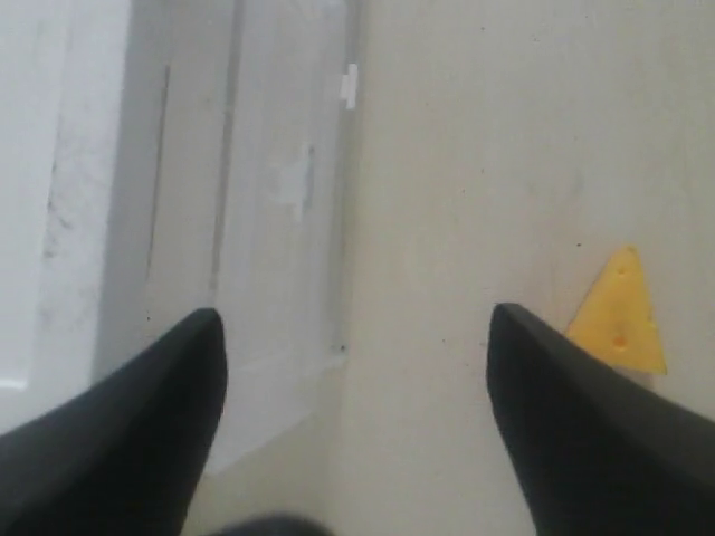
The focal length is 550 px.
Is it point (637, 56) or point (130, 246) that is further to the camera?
point (637, 56)

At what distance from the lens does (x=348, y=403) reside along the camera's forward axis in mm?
369

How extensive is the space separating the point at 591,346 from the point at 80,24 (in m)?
0.281

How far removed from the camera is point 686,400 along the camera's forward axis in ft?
1.030

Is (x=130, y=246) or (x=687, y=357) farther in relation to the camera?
(x=687, y=357)

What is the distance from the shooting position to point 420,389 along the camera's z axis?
357mm

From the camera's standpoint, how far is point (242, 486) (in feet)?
1.258

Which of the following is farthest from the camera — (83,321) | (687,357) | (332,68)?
(332,68)

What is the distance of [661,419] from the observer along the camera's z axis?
7.9 centimetres

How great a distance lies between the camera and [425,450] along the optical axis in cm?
35.2

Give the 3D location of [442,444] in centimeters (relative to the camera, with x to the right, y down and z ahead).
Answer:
(5.5, 12.7, 34.9)

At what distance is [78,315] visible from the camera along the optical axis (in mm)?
152

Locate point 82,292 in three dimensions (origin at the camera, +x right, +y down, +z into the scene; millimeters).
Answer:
(-75, 13, 152)

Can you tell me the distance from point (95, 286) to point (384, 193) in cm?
24.8

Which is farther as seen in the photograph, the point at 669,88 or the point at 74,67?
the point at 669,88

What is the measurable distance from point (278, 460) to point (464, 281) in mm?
176

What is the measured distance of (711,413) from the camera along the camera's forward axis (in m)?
0.310

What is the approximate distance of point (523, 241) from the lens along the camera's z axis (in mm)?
348

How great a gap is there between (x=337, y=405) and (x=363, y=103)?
0.688 ft

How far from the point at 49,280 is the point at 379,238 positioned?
242 mm

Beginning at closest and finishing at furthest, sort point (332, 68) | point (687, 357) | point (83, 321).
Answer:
point (83, 321)
point (687, 357)
point (332, 68)

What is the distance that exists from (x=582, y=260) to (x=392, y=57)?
0.186 m

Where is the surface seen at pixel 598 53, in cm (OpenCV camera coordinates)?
(15.2, -11.9, 34.9)
